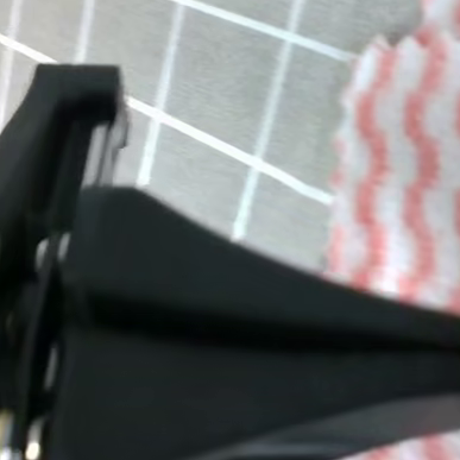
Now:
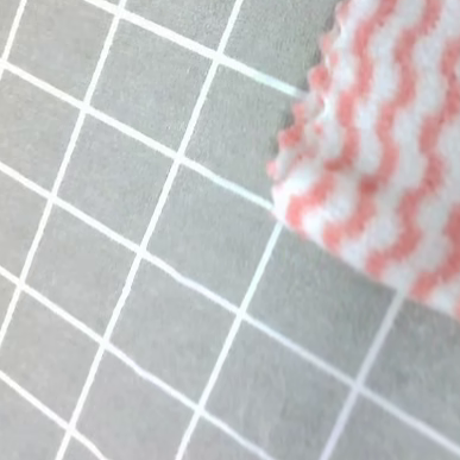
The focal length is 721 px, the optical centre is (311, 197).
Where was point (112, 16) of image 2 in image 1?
[154, 120]
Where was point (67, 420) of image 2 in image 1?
out of view
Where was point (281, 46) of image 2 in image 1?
[323, 151]
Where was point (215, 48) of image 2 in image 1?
[256, 153]
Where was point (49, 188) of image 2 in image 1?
hidden
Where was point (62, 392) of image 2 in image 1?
out of view
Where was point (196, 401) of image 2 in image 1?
out of view
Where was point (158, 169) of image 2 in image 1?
hidden
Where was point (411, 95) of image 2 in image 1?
out of view
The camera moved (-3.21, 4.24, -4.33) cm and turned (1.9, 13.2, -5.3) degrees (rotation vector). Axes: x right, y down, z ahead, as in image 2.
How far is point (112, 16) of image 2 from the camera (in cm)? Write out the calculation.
In image 1: (154, 120)
Lens distortion: small
With the camera's turn undone = (154, 120) rotated by (-1.9, -13.2, 5.3) degrees = (-24, 116)
Parallax in x = -24 - 112 = -136 px
Pixels from centre = -24 - 311 = -335 px
Depth = (focal length × move right - pixels from centre × move ahead) / parallax = (721 × (-3.21) - (-335) × (-4.33)) / (-136) = (-2314.41 - 1450.55) / (-136) = -3764.96 / (-136) = 27.7 cm
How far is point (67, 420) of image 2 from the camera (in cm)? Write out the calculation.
In image 1: out of view, so can't triangulate
Depth ≈ 28.4 cm
